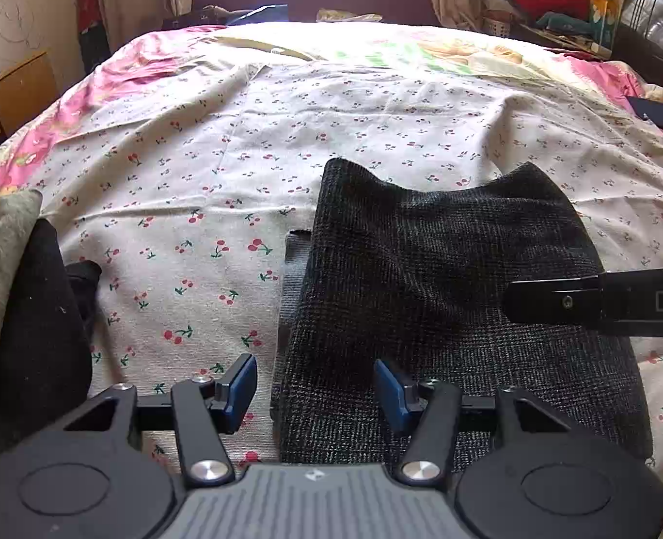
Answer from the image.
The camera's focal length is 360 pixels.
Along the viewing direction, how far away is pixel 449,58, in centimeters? 64 cm.
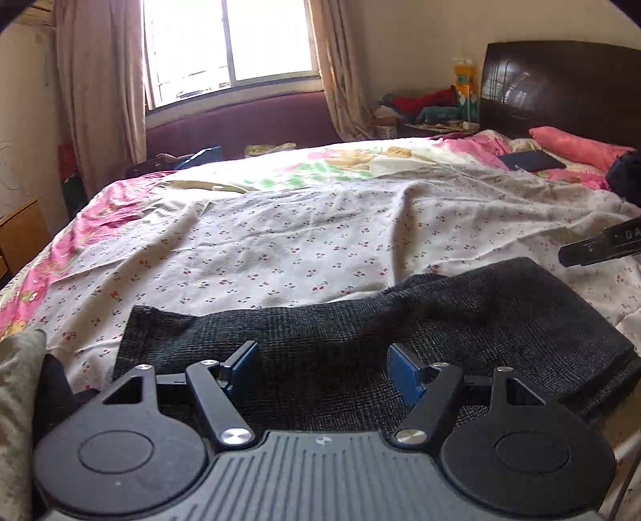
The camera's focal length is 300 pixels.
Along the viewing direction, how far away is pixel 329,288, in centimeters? 32 cm.
